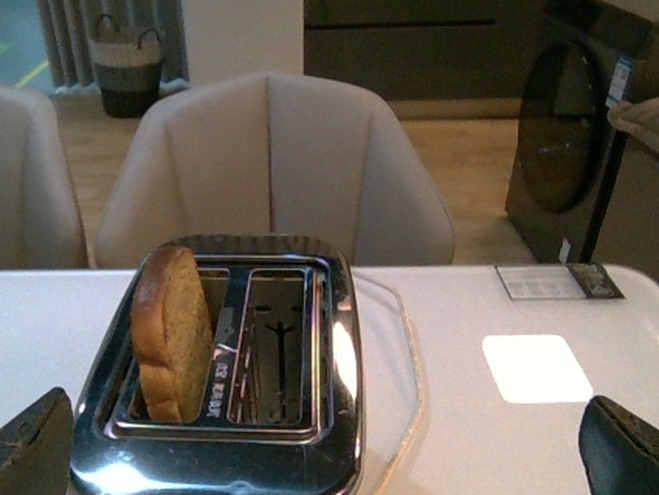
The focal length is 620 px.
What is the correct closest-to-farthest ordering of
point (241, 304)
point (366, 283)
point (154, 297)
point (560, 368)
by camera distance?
1. point (154, 297)
2. point (241, 304)
3. point (560, 368)
4. point (366, 283)

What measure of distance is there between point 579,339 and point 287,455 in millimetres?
496

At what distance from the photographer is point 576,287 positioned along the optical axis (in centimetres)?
76.8

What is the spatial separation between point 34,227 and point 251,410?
67.3 centimetres

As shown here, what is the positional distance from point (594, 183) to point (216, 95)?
53.00 inches

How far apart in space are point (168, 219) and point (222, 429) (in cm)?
61.7

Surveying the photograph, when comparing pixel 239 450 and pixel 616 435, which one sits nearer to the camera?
pixel 616 435

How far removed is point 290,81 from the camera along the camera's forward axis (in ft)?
3.08

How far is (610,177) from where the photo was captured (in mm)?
1821

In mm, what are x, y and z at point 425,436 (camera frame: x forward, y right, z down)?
(554, 85, 169)

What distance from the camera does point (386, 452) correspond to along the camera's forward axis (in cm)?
53.5

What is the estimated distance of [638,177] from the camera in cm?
168.9

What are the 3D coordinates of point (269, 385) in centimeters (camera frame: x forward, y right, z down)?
(46.5, -4.6, 10.5)

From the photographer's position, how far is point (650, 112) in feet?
5.28

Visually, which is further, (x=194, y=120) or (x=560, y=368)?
(x=194, y=120)

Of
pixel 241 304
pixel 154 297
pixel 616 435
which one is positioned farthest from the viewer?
pixel 241 304

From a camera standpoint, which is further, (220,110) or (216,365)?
(220,110)

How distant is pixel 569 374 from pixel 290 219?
46.9 cm

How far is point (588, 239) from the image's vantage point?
193.6 centimetres

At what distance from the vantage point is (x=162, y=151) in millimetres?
873

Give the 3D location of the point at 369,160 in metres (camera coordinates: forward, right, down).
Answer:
(0.919, 0.057, -0.126)

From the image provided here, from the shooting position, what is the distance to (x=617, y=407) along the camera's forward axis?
9.8 centimetres

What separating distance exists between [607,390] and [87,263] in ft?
2.25
